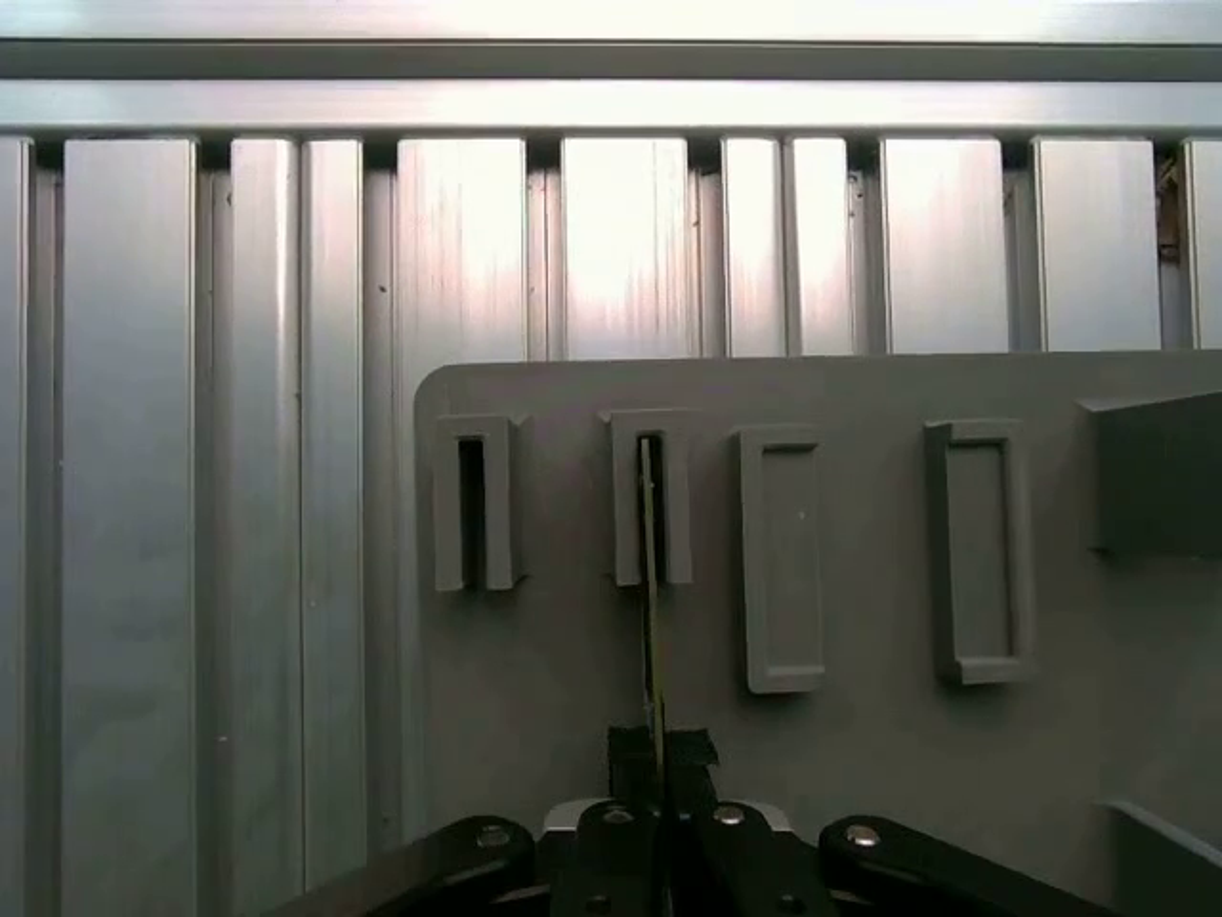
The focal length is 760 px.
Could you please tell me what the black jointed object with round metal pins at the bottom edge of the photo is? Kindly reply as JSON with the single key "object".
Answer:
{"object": "robot gripper"}
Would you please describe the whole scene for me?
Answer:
A gripper reaches in from the bottom edge, holding a thin, flat piece that is lined up with a slot in one of the raised holders on a plate. Other raised frames and blocks stand on the same plate. Behind it is a ribbed metal surface with long parallel grooves.
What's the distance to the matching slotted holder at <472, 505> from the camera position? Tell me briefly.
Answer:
16.2cm or so.
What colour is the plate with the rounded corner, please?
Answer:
The plate is grey.
